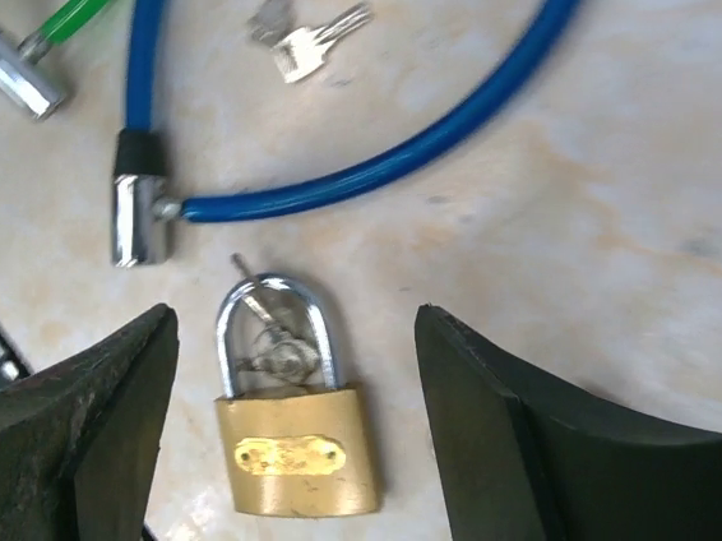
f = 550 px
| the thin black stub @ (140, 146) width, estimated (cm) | 2.1 |
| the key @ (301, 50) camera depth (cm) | 22.5 |
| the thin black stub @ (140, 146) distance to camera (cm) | 24.3 |
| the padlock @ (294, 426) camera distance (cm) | 22.0 |
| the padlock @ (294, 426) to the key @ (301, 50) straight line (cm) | 15.2 |
